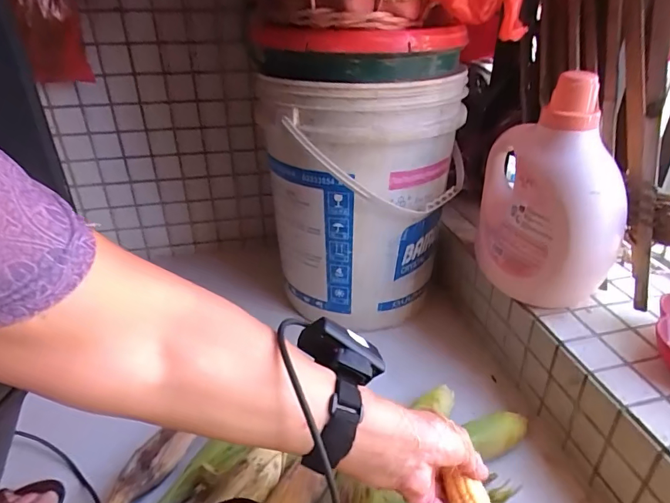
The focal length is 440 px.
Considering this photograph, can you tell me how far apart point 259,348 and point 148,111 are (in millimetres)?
711

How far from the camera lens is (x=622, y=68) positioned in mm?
585

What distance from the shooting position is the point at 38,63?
2.201 feet

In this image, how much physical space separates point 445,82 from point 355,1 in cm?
17.4

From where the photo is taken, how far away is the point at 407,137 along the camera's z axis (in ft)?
1.934

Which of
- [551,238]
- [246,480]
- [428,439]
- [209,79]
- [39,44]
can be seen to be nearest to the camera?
[428,439]

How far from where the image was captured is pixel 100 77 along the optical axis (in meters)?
0.788

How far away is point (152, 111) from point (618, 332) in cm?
83.9

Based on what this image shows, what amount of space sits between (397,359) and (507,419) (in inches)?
9.06

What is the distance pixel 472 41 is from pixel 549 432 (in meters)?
0.525

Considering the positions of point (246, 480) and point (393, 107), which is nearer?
point (246, 480)

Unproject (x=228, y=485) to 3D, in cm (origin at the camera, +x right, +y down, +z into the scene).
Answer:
(-10.8, 23.5, 44.7)

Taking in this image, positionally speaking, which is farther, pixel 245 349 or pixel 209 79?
pixel 209 79

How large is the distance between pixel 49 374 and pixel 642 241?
24.57 inches

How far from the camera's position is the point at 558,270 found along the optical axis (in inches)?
21.14

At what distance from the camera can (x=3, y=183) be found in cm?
18.0

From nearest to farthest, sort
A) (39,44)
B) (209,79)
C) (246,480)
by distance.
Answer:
(246,480) < (39,44) < (209,79)

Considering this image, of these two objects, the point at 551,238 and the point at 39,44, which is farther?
the point at 39,44

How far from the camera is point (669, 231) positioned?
0.516 m

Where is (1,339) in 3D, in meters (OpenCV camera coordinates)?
(-0.146, 0.039, 0.194)

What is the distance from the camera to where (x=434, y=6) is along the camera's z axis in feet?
1.802

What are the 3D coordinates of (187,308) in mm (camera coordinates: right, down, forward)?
(-88, 34, 266)

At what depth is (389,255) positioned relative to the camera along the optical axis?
68.9cm
